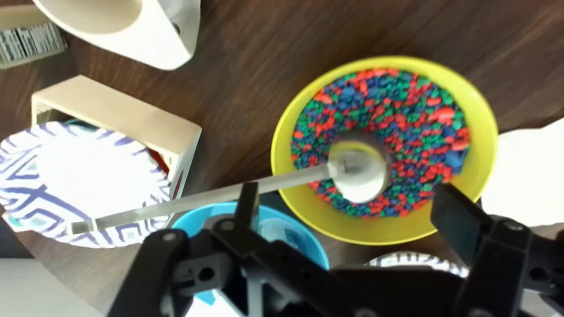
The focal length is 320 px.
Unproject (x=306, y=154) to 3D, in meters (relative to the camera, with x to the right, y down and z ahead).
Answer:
(0.020, -0.005, 0.292)

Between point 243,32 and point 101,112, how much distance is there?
146mm

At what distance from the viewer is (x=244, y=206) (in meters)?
0.132

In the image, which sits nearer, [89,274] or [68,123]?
[68,123]

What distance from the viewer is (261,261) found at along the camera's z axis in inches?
3.53

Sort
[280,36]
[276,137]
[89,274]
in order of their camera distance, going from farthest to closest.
[89,274] → [280,36] → [276,137]

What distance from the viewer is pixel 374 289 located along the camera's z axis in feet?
0.286

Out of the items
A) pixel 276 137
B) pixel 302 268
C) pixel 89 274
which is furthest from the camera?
pixel 89 274

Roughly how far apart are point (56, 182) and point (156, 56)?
6.16 inches

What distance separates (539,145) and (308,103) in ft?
0.730

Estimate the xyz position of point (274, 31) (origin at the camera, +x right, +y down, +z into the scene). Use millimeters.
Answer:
(-9, -111, 280)

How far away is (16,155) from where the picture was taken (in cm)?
26.0

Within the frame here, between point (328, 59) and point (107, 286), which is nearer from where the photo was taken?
point (328, 59)

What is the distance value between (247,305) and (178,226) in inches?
9.83

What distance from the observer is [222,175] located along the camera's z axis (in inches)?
14.41

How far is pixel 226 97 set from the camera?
1.037 ft

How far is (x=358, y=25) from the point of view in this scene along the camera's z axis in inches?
10.61

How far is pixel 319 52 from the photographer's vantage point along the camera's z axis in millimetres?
284

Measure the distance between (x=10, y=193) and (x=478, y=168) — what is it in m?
0.400

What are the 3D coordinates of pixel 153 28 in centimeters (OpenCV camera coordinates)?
(-9.1, -9.1, 22.5)

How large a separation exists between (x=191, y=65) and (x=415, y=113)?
20.5 centimetres

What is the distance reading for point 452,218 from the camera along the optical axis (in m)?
0.143
